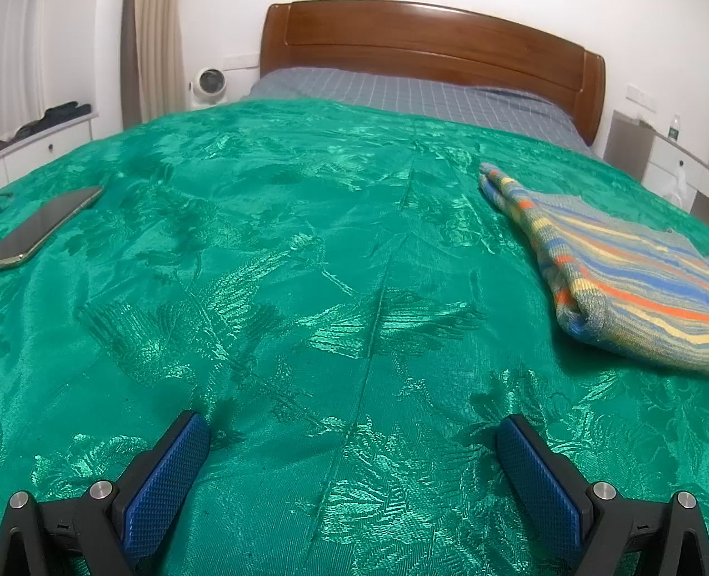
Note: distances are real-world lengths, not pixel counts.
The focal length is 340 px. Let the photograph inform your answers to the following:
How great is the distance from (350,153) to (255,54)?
183.5 centimetres

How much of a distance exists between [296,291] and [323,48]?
178.1 centimetres

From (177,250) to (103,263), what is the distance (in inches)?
1.79

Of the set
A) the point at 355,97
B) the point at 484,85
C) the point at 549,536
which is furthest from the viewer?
the point at 484,85

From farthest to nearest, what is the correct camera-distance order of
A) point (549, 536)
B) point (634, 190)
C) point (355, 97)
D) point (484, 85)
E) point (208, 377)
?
point (484, 85) > point (355, 97) > point (634, 190) > point (208, 377) > point (549, 536)

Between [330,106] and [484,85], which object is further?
[484,85]

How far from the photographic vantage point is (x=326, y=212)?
0.673 feet

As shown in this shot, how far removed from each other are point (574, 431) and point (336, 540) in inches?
3.09

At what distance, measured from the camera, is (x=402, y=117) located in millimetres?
751

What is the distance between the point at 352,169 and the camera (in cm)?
28.8

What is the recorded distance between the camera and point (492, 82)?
135.5 centimetres

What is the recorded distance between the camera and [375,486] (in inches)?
2.90

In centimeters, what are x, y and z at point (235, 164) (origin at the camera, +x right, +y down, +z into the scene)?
(-10.5, -11.2, 28.3)

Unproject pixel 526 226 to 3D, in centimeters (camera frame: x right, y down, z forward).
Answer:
(10.6, -4.0, 19.2)

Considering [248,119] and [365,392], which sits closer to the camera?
[365,392]

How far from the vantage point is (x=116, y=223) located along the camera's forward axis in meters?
0.190

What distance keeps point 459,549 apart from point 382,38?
1851 millimetres

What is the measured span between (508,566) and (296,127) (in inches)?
21.53

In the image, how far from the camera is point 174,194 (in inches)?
9.00

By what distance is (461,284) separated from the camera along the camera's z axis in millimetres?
149

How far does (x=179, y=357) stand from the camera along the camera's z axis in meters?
0.102

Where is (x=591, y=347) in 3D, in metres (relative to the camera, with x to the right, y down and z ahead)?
(0.099, 0.022, 0.117)

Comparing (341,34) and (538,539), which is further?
(341,34)
